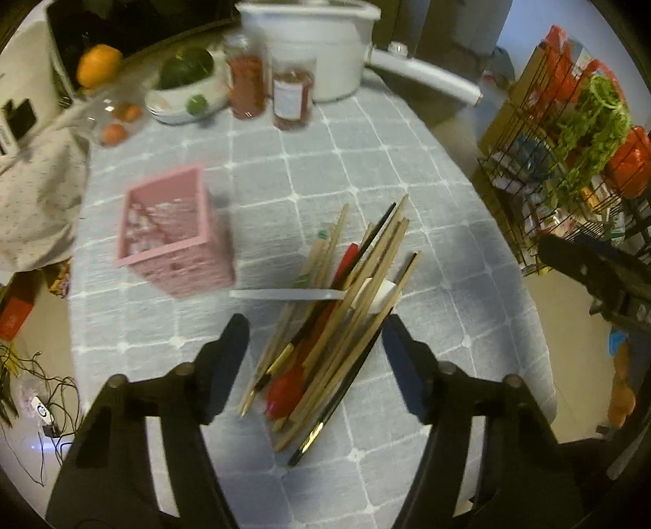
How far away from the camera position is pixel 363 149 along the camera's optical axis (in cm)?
32.9

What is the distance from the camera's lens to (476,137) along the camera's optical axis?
0.917 m

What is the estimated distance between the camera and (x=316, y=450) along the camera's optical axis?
17.4 cm

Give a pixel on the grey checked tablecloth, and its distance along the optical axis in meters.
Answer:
(325, 163), 0.312 meters

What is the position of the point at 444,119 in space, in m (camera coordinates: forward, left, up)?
(0.913, -0.600, 0.630)

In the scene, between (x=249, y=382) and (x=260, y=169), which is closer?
(x=249, y=382)

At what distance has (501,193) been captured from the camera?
1.482 ft

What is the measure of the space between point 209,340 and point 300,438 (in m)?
0.124

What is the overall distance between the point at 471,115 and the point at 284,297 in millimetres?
1445

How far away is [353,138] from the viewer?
1.107ft

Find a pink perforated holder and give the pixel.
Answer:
(179, 240)

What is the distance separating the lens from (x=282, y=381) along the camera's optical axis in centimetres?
18.8

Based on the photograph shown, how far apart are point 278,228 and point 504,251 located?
0.301 m

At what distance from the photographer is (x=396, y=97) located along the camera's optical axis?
0.401 m

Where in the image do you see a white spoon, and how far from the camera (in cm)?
(378, 295), 23.4 cm

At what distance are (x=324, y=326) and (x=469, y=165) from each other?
0.950 meters

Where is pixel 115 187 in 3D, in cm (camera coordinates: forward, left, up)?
(27.5, 29.7, 10.2)

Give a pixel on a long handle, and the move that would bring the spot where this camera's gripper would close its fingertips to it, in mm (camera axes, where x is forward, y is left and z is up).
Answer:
[427,75], offset (167, -184, 330)

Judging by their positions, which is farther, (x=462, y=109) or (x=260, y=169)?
(x=462, y=109)

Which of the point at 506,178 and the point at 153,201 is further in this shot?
the point at 506,178

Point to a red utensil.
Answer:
(289, 387)

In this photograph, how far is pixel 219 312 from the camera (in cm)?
22.5
